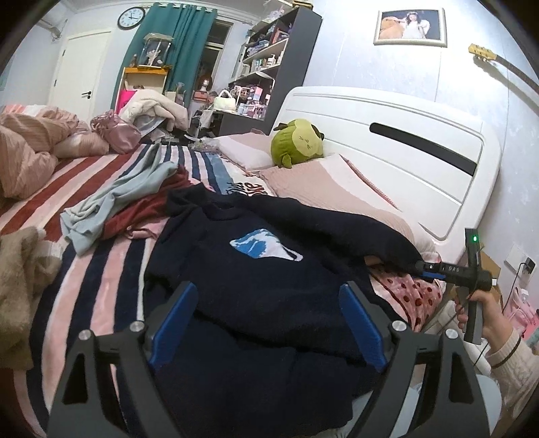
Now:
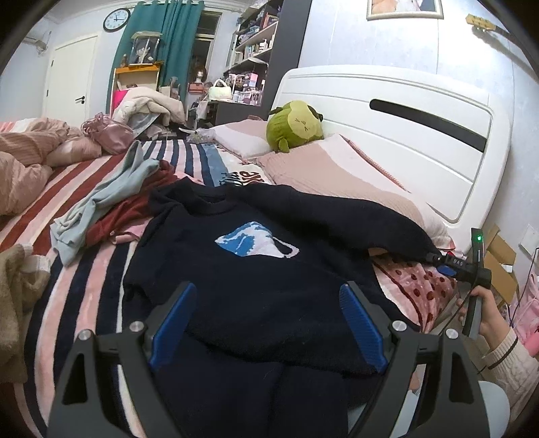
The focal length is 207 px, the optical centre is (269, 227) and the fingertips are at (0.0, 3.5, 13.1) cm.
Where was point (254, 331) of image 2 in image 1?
[273, 319]
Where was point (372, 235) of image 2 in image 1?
[368, 246]
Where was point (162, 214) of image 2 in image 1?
[182, 214]
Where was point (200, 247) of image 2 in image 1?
[216, 247]
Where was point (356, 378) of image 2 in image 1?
[360, 366]
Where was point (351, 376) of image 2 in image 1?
[355, 364]
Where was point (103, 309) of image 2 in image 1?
[121, 299]
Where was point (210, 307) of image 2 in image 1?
[232, 298]
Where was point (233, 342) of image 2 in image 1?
[255, 328]
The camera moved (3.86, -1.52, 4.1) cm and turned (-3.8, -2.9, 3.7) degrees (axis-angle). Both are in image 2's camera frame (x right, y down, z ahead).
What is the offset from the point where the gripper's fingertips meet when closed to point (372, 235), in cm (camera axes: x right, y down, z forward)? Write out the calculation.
In image 1: (368, 246)
Lens distortion: small
Corrected for the turn = (368, 246) rotated by (3.8, 2.9, -3.7) degrees = (381, 226)
Parallax in x = 381 - 372 = 9 px, too small to triangulate
Estimated depth: about 33.0 cm
Right of the camera: about 18.0 cm
Down from the camera: about 1.4 cm
Offset = (right, down, depth) - fingertips = (18.0, 1.4, 33.0) - (0.0, 3.5, 13.1) = (18.0, -2.1, 19.9) cm
Between the fingers? no
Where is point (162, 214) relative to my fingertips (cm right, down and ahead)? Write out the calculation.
In image 1: (182, 214)
Lens distortion: too large to triangulate
Estimated depth: about 31.9 cm
Right of the camera: about -18.3 cm
Down from the camera: about -2.2 cm
Offset = (right, down, depth) - fingertips = (-18.3, -2.2, 31.9) - (0.0, 3.5, 13.1) = (-18.3, -5.7, 18.8) cm
Between the fingers? no
